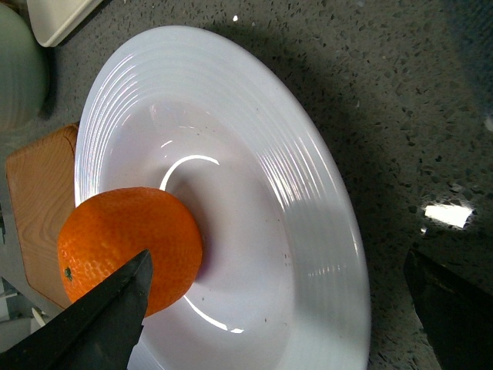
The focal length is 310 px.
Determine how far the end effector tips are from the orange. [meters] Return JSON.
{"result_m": 0.076}
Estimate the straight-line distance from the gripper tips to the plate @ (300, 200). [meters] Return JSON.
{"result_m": 0.022}
